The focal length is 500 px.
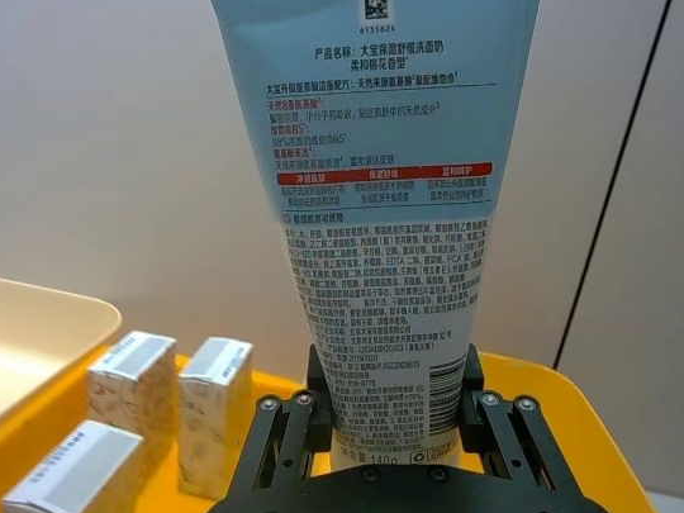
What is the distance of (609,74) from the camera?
0.361 metres

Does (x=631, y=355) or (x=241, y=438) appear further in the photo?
(x=631, y=355)

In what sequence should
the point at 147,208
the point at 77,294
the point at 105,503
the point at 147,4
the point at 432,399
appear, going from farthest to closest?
the point at 77,294, the point at 147,208, the point at 147,4, the point at 105,503, the point at 432,399

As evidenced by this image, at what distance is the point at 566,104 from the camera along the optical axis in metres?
0.371

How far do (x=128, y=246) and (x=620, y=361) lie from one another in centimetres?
44.9

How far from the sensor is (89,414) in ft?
1.109

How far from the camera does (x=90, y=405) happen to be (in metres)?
0.336

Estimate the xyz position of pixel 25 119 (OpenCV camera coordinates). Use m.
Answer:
(-0.273, -0.118, 0.439)

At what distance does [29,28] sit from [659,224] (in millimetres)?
533

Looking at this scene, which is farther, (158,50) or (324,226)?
(158,50)

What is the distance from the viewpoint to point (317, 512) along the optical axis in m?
0.111

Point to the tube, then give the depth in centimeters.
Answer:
[374,148], 10.3 centimeters

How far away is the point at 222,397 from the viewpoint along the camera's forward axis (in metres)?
0.334

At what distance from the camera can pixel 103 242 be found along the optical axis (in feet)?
1.517

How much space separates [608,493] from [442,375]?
23.8 centimetres

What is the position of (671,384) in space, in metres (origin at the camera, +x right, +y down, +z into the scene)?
(0.288, 0.112, 0.417)

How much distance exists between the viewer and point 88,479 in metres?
0.241

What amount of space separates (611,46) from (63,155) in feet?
1.488
